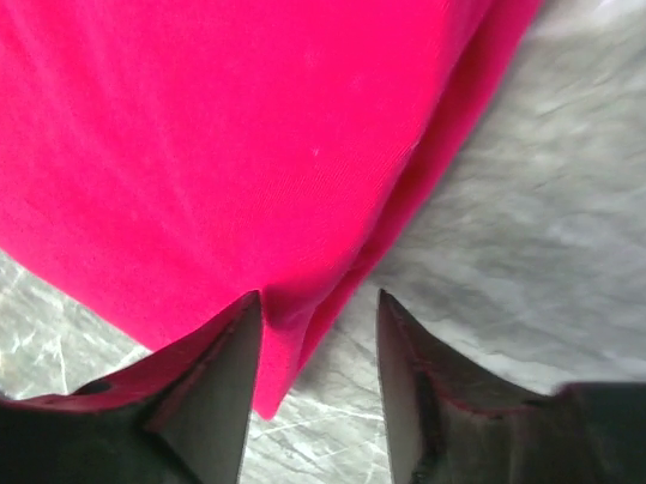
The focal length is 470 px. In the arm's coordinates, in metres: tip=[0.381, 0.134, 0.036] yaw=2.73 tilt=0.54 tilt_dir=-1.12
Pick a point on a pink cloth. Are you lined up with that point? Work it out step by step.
Pink cloth: pixel (179, 135)
Spot straight below the gripper: (317, 302)
Gap right in the image ≈ -0.041 m
Gap up in the image ≈ 0.050 m
Image right, in the arm's axes = (cos(yaw), sin(yaw)) = (cos(2.73), sin(2.73)) = (-0.916, 0.400)
Image up, in the arm's axes = (-sin(yaw), cos(yaw)) = (-0.400, -0.916)
Move = gap right * image right + gap up * image up = -0.041 * (-0.916, 0.400) + 0.050 * (-0.400, -0.916) = (0.018, -0.062) m
Goal = tip + move = (0.381, 0.134) + (0.018, -0.062) = (0.399, 0.072) m
Length of the move = sqrt(0.018^2 + (-0.062)^2) = 0.065 m
Lined up (within 0.02 m)? 0.065 >= 0.02, so no
